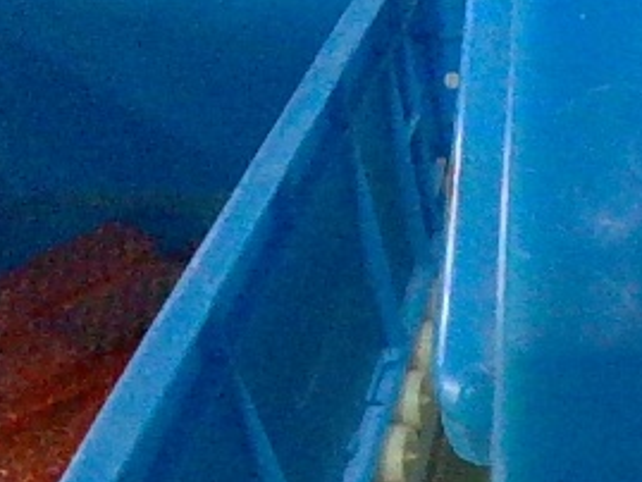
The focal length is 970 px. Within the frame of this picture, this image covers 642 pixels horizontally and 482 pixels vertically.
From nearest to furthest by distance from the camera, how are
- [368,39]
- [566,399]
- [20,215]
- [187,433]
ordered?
1. [566,399]
2. [187,433]
3. [368,39]
4. [20,215]

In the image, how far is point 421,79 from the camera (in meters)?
0.475

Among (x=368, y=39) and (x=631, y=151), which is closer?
(x=631, y=151)

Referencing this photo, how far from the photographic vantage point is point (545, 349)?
0.207 feet

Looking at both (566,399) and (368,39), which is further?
(368,39)

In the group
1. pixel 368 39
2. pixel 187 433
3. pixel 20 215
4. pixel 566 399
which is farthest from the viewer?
pixel 20 215

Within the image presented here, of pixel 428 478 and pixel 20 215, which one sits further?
pixel 20 215

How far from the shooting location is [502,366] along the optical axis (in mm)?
64

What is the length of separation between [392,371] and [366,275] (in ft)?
0.176

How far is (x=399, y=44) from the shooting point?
0.439 metres

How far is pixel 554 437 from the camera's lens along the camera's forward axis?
62 millimetres

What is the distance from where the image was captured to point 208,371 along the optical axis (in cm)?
26.7

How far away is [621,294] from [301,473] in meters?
0.295

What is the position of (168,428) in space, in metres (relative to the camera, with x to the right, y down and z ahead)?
(-0.037, 0.047, 0.246)

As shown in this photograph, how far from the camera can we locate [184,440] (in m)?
0.254

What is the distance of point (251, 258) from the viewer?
0.292m

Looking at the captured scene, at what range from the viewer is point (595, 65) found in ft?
0.230

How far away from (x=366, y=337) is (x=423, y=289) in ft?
0.247

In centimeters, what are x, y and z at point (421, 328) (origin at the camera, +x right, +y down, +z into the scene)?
(5.0, 4.4, 48.0)

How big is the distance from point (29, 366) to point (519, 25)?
0.433m

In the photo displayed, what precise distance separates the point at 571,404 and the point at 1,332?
1.558ft

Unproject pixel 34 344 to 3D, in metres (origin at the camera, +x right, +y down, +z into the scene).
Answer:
(-0.134, 0.051, 0.489)
